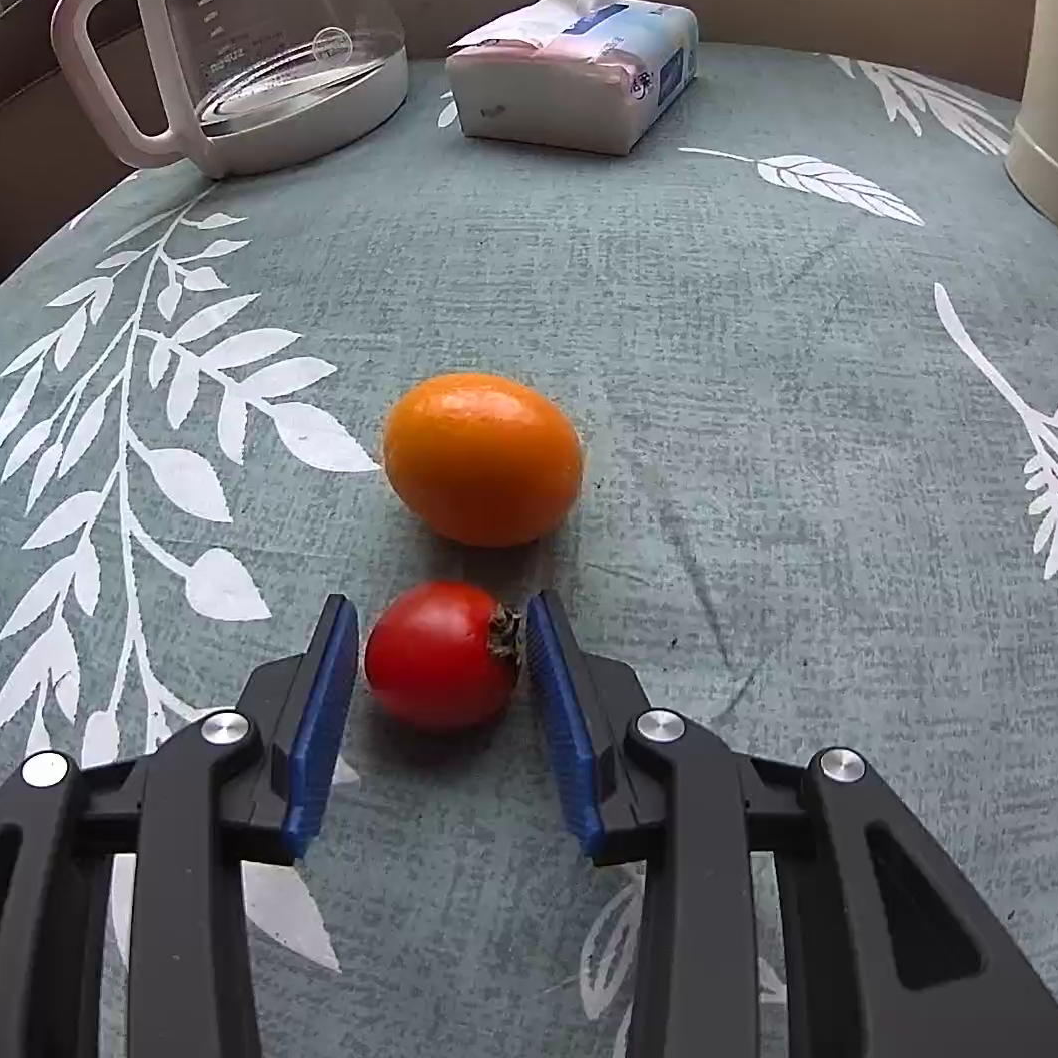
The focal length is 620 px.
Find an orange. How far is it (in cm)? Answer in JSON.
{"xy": [481, 456], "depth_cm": 12.2}
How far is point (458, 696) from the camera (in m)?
0.105
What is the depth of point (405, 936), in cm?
9.0
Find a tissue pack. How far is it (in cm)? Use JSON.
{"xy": [572, 79], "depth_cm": 22.6}
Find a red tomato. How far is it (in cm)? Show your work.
Pixel: (442, 655)
Edge pixels: (365, 651), (522, 662)
Size in the image = √((522 − 365)² + (662 − 651)²) = 157 px
Physical size ≈ 2.9 cm
Depth = focal length × physical size ÷ size in the image = 620 × 2.9 ÷ 157 = 11.5 cm
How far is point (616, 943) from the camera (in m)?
0.081
